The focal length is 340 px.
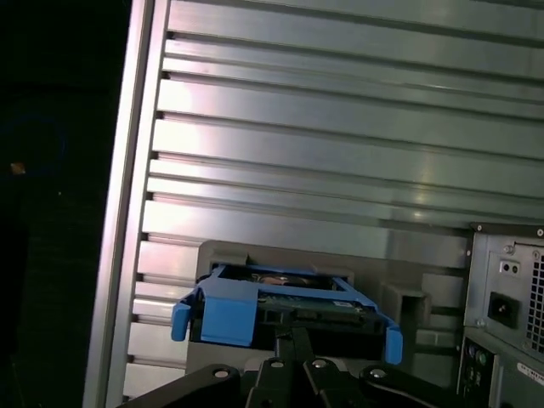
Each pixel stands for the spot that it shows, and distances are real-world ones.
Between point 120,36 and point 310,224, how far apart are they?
1.122 metres

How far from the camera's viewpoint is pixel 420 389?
0.098m

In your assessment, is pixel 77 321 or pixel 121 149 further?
pixel 77 321

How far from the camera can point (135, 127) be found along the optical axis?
1.080ft

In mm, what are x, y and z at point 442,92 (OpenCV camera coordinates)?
(170, -116, 333)

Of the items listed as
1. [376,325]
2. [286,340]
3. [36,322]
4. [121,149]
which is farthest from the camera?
[36,322]

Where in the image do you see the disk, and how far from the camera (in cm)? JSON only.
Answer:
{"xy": [280, 297], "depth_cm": 20.0}

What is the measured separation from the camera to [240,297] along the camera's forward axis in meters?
0.176

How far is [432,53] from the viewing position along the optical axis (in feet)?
1.091

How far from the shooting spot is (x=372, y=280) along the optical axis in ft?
1.066

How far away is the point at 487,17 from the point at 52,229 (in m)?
1.250

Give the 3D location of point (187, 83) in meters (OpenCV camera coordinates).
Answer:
(-0.083, -0.122, 0.328)

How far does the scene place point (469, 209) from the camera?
333 millimetres

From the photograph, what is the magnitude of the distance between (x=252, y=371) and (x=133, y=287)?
249mm

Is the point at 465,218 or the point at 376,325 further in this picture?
the point at 465,218

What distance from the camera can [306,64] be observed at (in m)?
0.330

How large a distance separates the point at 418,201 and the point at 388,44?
158 mm

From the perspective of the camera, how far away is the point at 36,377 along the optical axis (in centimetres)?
110.0
